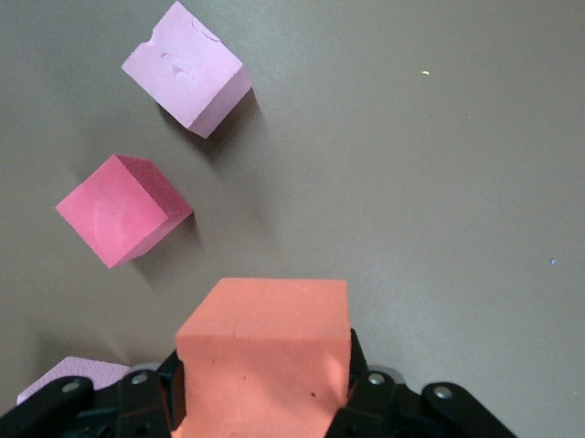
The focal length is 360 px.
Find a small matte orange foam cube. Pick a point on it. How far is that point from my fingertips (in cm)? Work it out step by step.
Where the fingertips would meet: at (273, 356), depth ≈ 16.4 cm
Small matte orange foam cube: at (265, 344), depth ≈ 11.8 cm
Ahead = object depth - fingertip depth = 11.8 - 16.4 = -4.6 cm
Right of the fingertips ≈ 0.0 cm
Down from the fingertips ≈ -2.2 cm
Straight-line distance = √(ahead² + right² + down²) = √((-4.6)² + 0.0² + (-2.2)²) = 5.1 cm
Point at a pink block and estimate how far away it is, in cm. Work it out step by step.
Position in the image: (184, 67)
Opposite edges: (160, 103), (219, 39)
Span in pixels = √((219 - 160)² + (103 - 39)²) = 87 px
True span ≈ 5.9 cm
Depth = focal length × true span / span in pixels = 360 × 5.9 / 87 = 24.4 cm
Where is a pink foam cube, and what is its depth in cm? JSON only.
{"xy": [104, 374], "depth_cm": 30.8}
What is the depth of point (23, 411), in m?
0.095
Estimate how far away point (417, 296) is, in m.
0.319
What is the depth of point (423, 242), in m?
0.314
